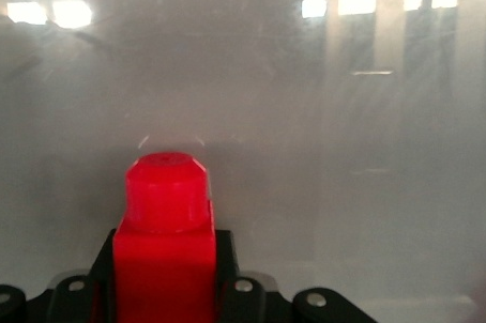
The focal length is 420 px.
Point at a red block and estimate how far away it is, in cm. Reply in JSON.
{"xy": [165, 243], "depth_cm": 12.3}
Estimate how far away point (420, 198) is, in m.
0.155
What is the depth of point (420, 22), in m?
0.143
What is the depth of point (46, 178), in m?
0.154
